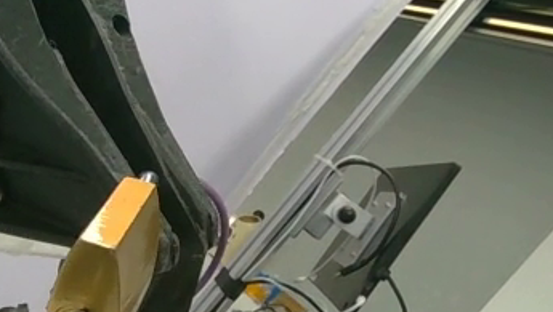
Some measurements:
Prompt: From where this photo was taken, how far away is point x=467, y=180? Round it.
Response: That's 333 centimeters.

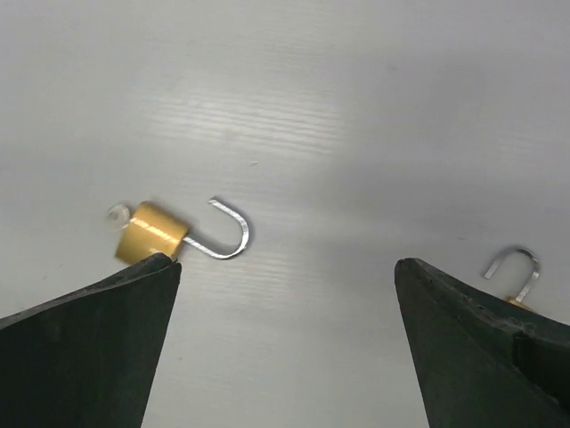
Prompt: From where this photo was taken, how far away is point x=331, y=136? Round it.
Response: That's 27 centimeters.

